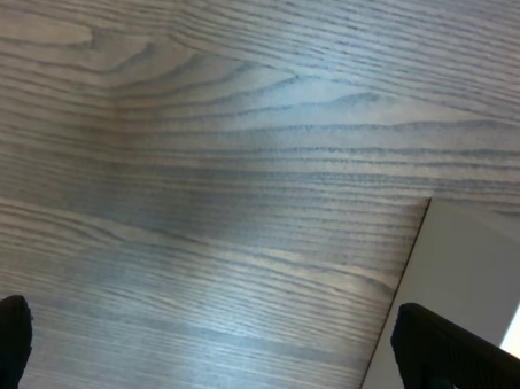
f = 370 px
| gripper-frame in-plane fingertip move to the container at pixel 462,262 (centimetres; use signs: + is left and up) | (-14.2, -6.1) |
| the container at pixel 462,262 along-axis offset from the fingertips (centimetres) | 10.0 |
